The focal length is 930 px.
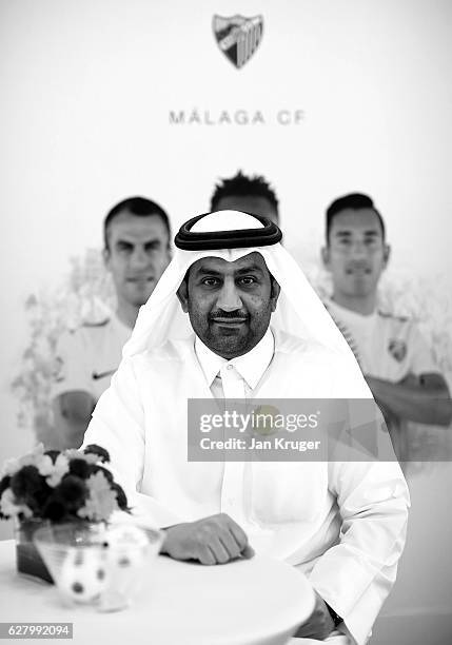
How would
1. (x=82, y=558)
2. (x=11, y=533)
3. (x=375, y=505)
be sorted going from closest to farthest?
(x=82, y=558)
(x=375, y=505)
(x=11, y=533)

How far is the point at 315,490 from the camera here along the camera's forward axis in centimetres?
334

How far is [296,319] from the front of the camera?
3666mm

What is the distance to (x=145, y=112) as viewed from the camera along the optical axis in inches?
201

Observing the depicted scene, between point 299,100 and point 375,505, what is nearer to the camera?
point 375,505

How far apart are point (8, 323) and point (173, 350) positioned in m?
1.71

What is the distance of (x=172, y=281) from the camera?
352cm

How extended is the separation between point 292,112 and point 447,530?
2.50 metres

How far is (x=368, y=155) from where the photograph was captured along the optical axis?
523 cm

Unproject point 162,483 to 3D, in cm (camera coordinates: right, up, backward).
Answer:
(-23, -59, -345)

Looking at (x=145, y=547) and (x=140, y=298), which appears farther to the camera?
(x=140, y=298)

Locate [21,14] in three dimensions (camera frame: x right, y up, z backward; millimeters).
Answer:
(-1111, 1676, -5082)

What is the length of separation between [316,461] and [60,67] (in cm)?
282

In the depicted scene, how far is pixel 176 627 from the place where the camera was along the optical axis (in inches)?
79.0

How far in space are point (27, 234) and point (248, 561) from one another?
9.78 feet

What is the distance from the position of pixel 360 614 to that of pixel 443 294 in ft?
8.71

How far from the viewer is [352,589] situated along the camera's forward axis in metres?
2.97

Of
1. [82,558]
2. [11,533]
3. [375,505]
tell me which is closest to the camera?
[82,558]

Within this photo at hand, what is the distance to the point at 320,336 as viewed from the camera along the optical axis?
3.49 m

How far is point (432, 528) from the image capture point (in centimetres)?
527

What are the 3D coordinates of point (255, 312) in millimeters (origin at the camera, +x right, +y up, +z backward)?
(108, 37, -3428)

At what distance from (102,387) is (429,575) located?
6.91ft

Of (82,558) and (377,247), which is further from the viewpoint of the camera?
(377,247)
